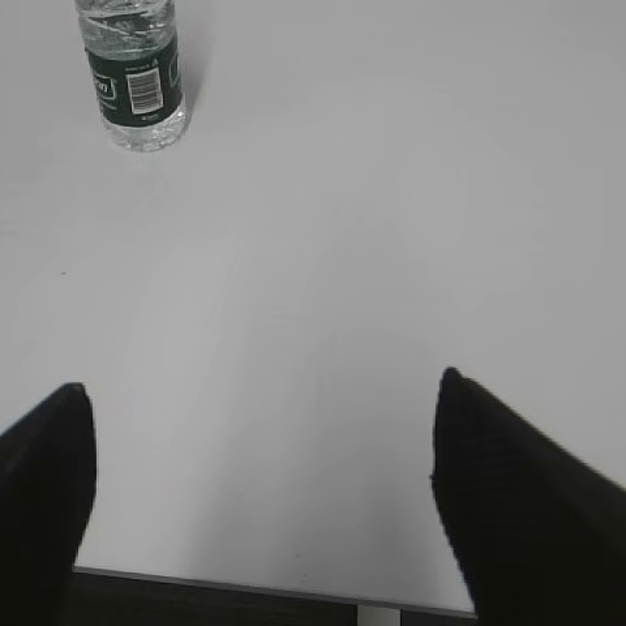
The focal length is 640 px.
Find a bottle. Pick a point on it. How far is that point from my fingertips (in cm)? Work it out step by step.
Where the fingertips would meet: at (266, 423), depth ≈ 12.1 cm
Bottle: at (133, 72), depth ≈ 39.9 cm
Forward = object depth - fingertip depth = 39.9 - 12.1 = 27.8 cm
Right of the fingertips ≈ -8.5 cm
Down from the fingertips ≈ -16.0 cm
Distance = √(forward² + right² + down²) = √(27.8² + (-8.5)² + (-16.0)²) = 33.2 cm
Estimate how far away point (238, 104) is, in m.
0.491
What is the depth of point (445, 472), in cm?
11.5
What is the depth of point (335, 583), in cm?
30.1
